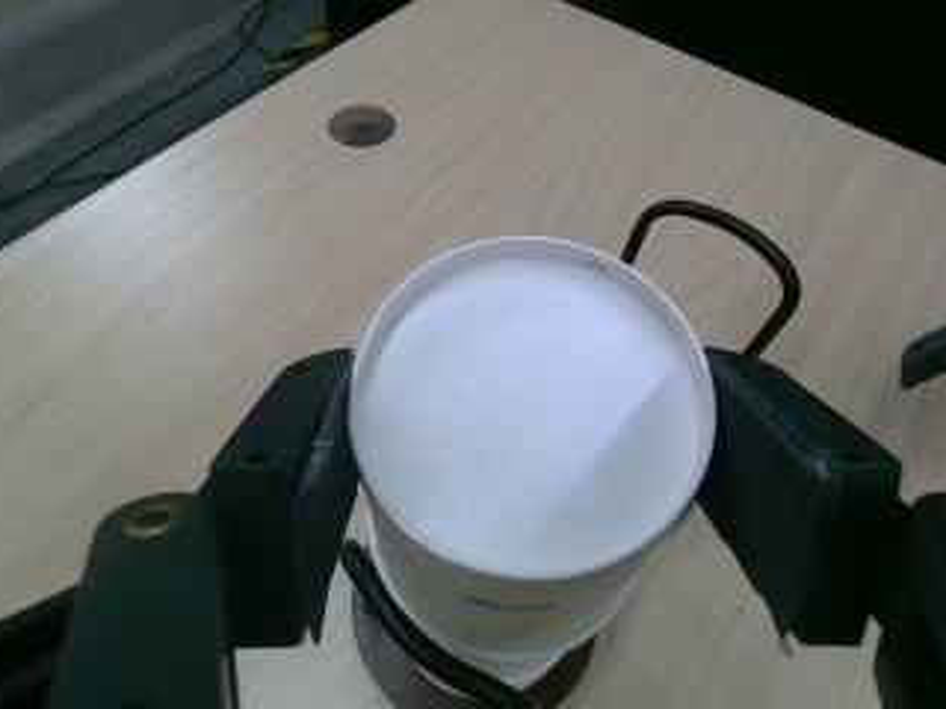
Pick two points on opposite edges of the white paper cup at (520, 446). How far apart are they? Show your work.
True span ≈ 4.8 cm
Opposite edges: (365, 343), (657, 538)
Apparent span = √((657 − 365)² + (538 − 343)²) = 351 px
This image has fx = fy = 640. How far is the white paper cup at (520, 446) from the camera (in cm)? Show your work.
Depth = focal length × true span ÷ apparent span = 640 × 4.8 ÷ 351 = 8.8 cm
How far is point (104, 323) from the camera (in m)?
0.362
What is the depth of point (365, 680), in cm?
26.8
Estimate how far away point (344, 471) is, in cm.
8.9
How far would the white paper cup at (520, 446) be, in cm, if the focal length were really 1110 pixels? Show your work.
Depth = focal length × true span ÷ apparent span = 1110 × 4.8 ÷ 351 = 15.2 cm
